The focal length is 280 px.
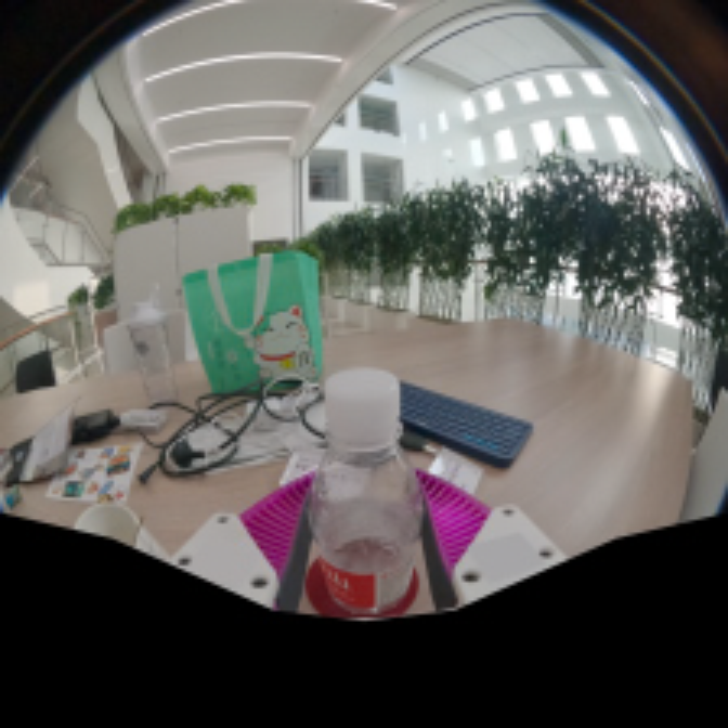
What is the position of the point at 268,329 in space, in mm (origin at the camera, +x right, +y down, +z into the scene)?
(-175, -58, 486)

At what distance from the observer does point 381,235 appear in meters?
3.343

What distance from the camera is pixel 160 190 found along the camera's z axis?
4.503 metres

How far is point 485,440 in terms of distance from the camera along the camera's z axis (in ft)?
1.065

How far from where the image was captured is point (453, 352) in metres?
0.764

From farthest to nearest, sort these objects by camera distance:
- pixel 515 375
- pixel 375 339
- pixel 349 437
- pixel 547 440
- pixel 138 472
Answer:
pixel 375 339, pixel 515 375, pixel 547 440, pixel 138 472, pixel 349 437

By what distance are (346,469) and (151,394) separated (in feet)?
1.720

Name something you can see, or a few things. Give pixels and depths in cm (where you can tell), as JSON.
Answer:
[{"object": "table", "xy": [570, 407], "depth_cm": 40.7}, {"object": "tall windows", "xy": [537, 125]}, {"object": "capped water bottle", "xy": [365, 495]}, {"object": "keyboard", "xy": [466, 424], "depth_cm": 36.5}]

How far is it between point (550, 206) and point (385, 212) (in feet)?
7.018

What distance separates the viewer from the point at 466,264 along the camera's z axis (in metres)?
2.474

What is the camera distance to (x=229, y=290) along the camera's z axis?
45.6 cm

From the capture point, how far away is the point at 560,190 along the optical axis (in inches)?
53.38

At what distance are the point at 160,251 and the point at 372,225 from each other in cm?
261.3

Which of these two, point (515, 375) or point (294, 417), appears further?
point (515, 375)

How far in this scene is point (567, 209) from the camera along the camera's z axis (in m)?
1.373

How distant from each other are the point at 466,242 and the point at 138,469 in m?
2.751

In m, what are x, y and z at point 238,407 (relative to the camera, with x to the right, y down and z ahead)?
(-0.218, 0.078, 0.451)

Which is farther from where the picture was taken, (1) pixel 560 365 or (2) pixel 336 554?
(1) pixel 560 365
